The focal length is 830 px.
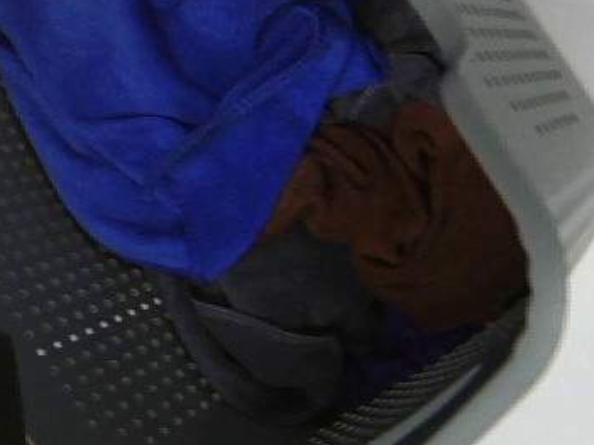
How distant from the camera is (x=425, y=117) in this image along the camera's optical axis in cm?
39.1

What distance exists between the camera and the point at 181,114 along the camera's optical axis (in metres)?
0.433

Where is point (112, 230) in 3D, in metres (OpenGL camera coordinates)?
(-0.096, -0.004, -0.443)

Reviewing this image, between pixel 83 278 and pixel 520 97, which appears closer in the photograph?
pixel 520 97

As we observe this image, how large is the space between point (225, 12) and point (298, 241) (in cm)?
12.0

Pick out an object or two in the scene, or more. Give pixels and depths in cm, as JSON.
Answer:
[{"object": "grey basket", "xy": [533, 124], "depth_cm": 28.2}, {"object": "brown cloth", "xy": [400, 198], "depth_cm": 39.8}, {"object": "towel", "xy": [143, 38], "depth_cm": 41.6}]

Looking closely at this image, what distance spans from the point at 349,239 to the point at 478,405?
18.0 centimetres

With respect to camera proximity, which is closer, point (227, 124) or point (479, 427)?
point (479, 427)

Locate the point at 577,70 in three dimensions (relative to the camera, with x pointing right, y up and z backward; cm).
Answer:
(13.3, 7.2, -38.6)

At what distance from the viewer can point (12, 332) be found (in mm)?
401

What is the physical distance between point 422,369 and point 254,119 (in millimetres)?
150

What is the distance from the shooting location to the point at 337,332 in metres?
0.413

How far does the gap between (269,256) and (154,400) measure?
9.0cm

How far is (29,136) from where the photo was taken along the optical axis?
18.13 inches

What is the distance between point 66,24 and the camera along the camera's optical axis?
0.433m

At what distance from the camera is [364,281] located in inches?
16.08

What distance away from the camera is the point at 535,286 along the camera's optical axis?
0.721 ft

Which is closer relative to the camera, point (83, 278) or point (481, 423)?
point (481, 423)
